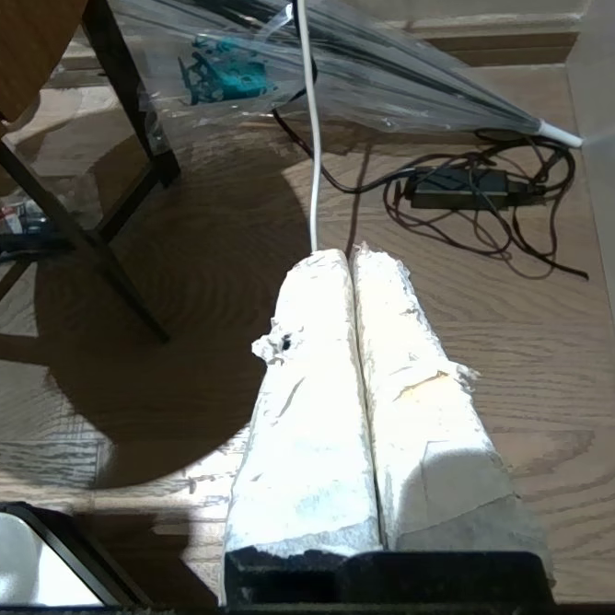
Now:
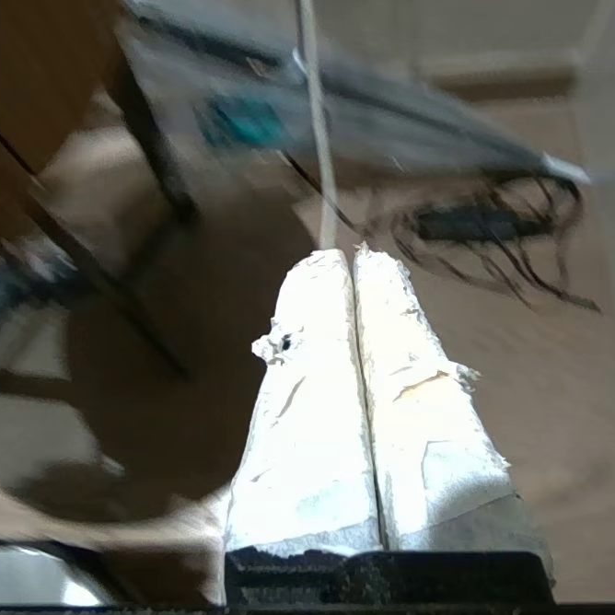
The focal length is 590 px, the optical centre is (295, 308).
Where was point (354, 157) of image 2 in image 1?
[346, 118]
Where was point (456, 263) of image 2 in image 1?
[446, 230]
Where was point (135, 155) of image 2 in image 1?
[114, 106]
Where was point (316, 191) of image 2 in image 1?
[307, 156]
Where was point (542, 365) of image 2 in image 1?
[529, 334]
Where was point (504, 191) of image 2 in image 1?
[498, 158]
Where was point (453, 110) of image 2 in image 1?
[448, 69]
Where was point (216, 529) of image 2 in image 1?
[194, 495]
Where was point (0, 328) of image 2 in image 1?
out of view
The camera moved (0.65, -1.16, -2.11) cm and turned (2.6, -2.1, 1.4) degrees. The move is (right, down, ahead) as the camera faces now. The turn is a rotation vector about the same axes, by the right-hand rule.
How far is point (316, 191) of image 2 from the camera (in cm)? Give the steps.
Match in image 1: (307, 156)
Lens distortion: small
With the camera's turn undone = (307, 156) rotated by (-2.6, 2.1, -1.4) degrees = (325, 184)
Parallax in x = 325 - 316 = 9 px, too small to triangulate
Estimated depth ≈ 77.7 cm
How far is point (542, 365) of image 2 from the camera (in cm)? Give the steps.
Match in image 1: (529, 334)
Lens distortion: small
With the camera's turn undone = (529, 334) rotated by (-2.6, 2.1, -1.4) degrees = (556, 355)
Parallax in x = 556 - 542 = 14 px
Pixels from centre = 556 - 295 = 261 px
Depth = (focal length * move right - pixels from centre * move ahead) / parallax = (590 * 0.65 - 261 * (-2.11)) / 14 = (383.5 - (-550.71)) / 14 = 934.21 / 14 = 66.7 cm
